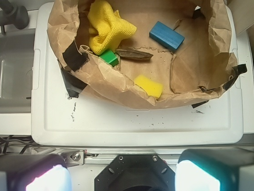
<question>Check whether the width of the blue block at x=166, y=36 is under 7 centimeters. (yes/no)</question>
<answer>yes</answer>
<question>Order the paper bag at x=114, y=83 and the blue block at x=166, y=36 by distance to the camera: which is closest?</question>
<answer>the paper bag</answer>
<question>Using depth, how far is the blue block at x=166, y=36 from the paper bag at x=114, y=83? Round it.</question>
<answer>18 centimeters</answer>
